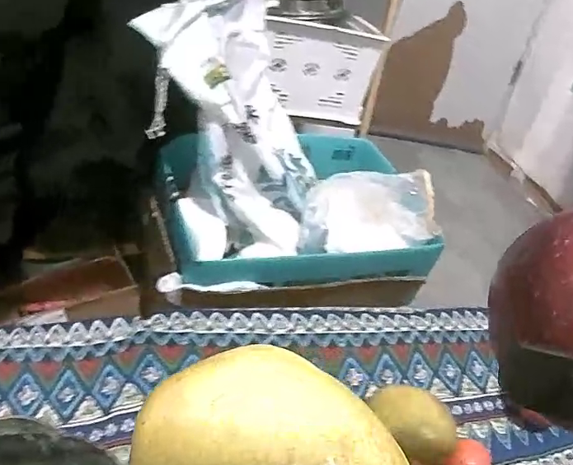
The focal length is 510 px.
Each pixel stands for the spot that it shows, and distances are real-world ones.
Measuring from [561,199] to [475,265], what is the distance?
691mm

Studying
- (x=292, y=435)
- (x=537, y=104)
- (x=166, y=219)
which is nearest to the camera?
(x=292, y=435)

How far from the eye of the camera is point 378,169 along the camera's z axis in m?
0.803

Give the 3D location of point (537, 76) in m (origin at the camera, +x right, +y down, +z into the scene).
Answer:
(0.953, -0.649, 1.730)

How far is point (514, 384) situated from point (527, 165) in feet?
6.463

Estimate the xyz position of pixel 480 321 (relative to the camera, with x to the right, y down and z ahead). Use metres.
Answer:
(0.212, 0.089, 0.517)

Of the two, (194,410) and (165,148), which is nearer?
(194,410)

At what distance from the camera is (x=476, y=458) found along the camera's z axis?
35.8cm

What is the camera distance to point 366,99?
0.846 metres

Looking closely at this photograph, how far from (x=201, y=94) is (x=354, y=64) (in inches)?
13.68

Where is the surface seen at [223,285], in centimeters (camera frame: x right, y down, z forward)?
(-7.1, 5.8, 56.1)

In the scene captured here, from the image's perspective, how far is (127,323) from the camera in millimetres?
409

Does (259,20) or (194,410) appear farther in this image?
(259,20)

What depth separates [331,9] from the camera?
0.851m

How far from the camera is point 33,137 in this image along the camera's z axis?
57.6 cm

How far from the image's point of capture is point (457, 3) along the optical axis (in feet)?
5.186

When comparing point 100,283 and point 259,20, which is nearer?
point 259,20

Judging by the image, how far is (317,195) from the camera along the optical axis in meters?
0.651

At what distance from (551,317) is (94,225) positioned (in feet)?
2.592

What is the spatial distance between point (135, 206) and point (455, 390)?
472 millimetres

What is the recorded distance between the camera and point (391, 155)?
5.757 ft

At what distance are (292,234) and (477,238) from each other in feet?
3.222

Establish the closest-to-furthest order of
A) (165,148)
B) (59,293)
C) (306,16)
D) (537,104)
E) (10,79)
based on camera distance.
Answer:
(10,79)
(165,148)
(59,293)
(306,16)
(537,104)
